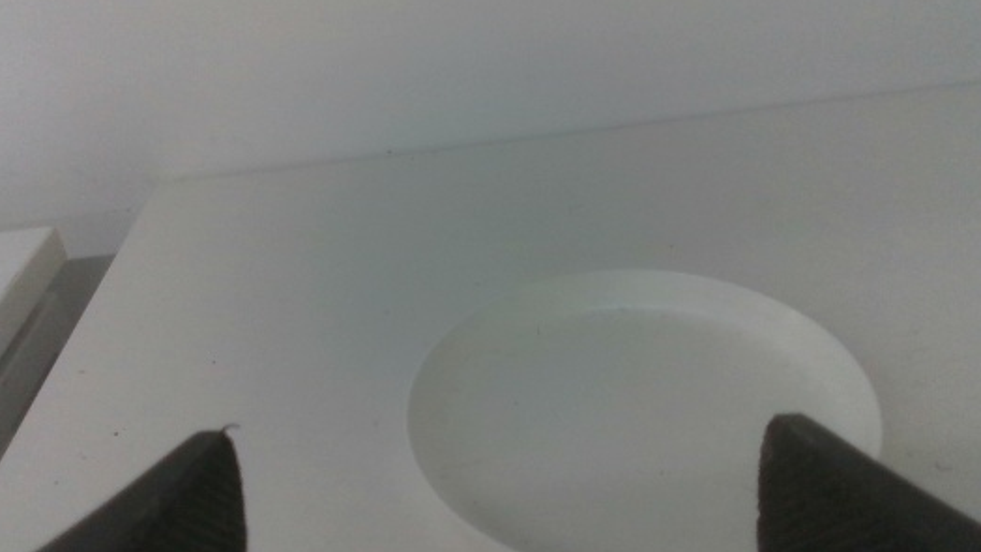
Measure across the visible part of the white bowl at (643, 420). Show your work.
Physical size ≈ 17.8 cm
Opposite edges: (407, 425), (880, 425)
Size in pixels = 880 - 407 = 473 px
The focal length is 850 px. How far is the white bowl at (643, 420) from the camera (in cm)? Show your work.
Distance = focal length × physical size / size in pixels = 850 × 17.8 / 473 = 32.0 cm
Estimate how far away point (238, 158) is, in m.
0.611
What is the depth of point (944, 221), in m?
0.458
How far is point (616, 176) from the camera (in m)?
0.549
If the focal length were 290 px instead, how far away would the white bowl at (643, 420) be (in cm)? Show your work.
Distance = focal length × physical size / size in pixels = 290 × 17.8 / 473 = 10.9 cm
